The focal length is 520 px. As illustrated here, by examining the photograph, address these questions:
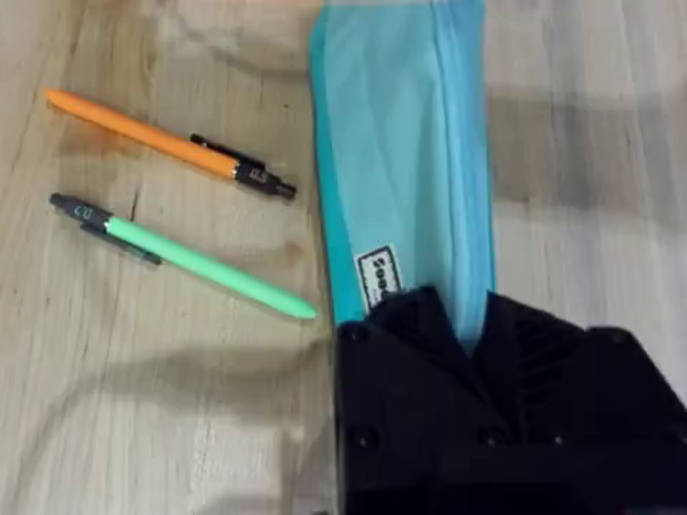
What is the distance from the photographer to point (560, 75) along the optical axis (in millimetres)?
317

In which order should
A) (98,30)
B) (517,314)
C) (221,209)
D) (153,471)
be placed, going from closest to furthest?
(517,314) → (153,471) → (221,209) → (98,30)

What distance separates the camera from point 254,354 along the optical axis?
253 millimetres

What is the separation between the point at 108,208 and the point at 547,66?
0.266 meters

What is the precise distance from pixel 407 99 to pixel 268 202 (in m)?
0.110

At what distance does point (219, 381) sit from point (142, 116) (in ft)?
0.495

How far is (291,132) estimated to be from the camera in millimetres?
290

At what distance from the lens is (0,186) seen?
266 mm

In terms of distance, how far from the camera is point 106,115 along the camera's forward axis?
27.4 centimetres

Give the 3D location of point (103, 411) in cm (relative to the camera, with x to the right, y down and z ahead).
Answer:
(-11.2, 7.2, 23.9)

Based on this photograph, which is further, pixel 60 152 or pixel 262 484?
pixel 60 152

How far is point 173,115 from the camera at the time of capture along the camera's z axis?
286mm

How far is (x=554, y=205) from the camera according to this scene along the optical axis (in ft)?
0.955

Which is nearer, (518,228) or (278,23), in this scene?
(518,228)

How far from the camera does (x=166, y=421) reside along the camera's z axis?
0.240 metres

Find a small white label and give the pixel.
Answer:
(377,281)

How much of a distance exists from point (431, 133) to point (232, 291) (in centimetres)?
13.1

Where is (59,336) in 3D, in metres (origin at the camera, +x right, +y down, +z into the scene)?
(-0.137, 0.038, 0.247)
